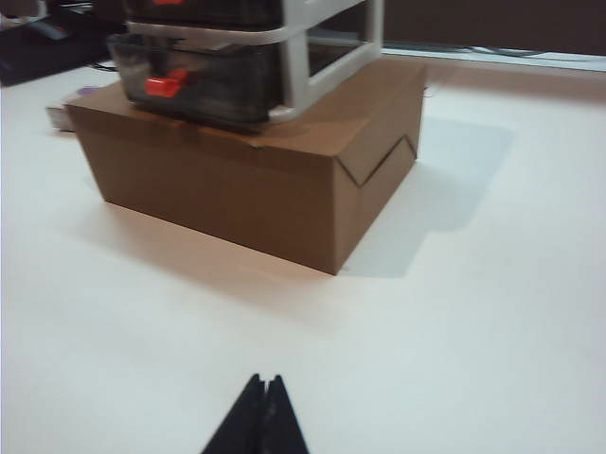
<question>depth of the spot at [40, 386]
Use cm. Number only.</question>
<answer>24.1</answer>
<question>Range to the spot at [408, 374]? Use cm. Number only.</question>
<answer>23.1</answer>
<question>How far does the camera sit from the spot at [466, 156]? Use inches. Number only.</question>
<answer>16.0</answer>
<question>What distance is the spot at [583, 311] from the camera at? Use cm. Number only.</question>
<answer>25.6</answer>
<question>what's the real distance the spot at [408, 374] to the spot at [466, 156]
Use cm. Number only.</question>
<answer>24.7</answer>
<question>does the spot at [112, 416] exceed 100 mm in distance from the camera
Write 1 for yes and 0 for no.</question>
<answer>1</answer>
